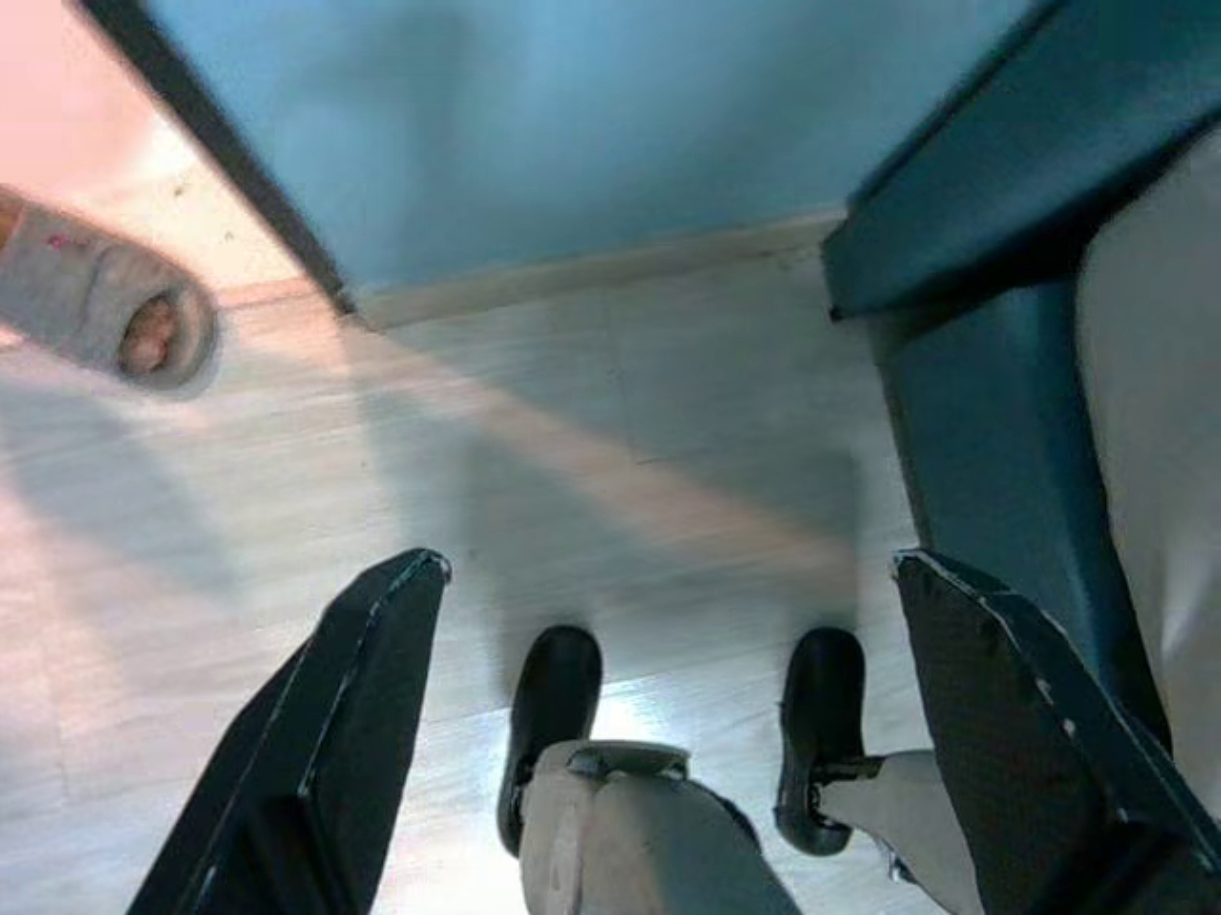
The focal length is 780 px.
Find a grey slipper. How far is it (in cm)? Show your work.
Location: (105, 304)
Endpoints: (70, 361), (123, 232)
Size in the image = sqrt((123 - 70)^2 + (361 - 232)^2) = 139 px
Physical size ≈ 11.4 cm
Distance = focal length * physical size / size in the image = 780 * 11.4 / 139 = 64.0 cm
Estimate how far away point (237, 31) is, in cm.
28.3
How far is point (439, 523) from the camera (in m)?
0.672
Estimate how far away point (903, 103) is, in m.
0.485
